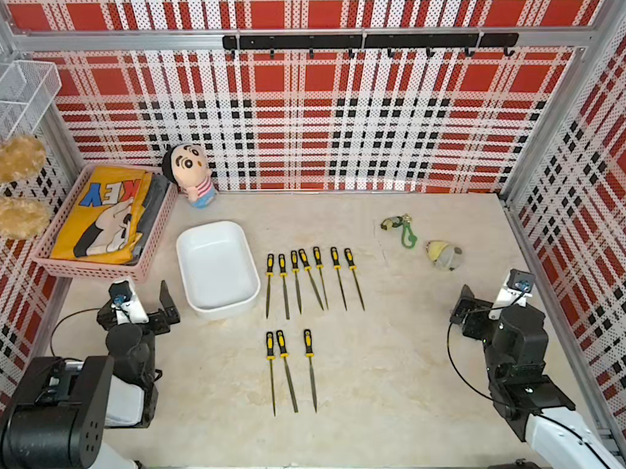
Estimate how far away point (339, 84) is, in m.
1.034
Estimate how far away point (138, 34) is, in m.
0.925
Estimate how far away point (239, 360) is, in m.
0.935
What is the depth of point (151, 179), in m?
1.156
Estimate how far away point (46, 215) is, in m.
0.671
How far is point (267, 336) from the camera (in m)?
0.956
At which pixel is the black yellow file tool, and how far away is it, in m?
(270, 262), 1.081 m
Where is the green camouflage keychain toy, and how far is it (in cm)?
(400, 221), 115.7 cm
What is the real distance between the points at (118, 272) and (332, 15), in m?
0.724
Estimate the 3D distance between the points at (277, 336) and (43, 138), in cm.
73.5
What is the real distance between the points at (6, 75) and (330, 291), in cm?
80.4
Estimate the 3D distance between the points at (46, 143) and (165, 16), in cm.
44.3
